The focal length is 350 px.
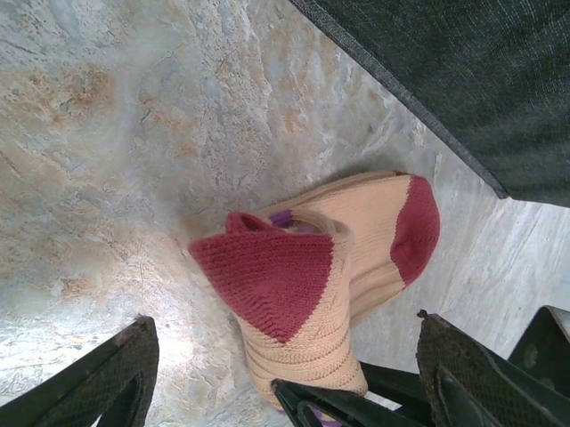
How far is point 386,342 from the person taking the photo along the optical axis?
0.809 feet

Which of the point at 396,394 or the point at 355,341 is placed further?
the point at 355,341

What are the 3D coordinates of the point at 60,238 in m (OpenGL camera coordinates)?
(-0.070, -0.007, -0.108)

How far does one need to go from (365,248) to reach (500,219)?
22.1 cm

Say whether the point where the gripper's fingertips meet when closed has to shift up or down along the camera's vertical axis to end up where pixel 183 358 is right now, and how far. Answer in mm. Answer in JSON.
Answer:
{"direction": "down", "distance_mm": 27}

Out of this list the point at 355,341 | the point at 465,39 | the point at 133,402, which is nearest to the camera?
the point at 133,402

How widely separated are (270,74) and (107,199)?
0.08 m

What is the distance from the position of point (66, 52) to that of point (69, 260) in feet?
0.21

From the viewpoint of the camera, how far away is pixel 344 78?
0.17 metres

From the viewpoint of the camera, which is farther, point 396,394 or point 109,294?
point 396,394

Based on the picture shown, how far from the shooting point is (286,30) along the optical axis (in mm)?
143

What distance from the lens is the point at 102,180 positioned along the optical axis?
112 millimetres

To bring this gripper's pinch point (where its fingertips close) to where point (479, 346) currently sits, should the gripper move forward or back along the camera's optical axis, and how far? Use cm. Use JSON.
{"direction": "back", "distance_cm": 2.3}

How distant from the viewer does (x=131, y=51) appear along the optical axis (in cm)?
10.9

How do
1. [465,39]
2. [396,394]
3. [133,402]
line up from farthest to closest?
[396,394] > [465,39] > [133,402]

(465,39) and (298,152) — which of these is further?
(298,152)

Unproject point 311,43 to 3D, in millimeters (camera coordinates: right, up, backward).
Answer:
(12, 75, -152)

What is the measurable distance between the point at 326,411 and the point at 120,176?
0.12 metres

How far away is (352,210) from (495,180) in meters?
0.18

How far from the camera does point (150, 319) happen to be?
92mm

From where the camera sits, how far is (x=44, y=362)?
11.2cm

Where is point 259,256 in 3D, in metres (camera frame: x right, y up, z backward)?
(-0.008, -0.013, -0.111)

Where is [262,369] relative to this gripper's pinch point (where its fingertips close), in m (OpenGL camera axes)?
(-0.010, -0.031, -0.048)

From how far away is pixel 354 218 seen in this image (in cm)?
18.0

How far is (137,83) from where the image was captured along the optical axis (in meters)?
0.11

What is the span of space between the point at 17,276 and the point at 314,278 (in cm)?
9.2

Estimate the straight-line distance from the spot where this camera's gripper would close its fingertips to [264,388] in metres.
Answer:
0.07
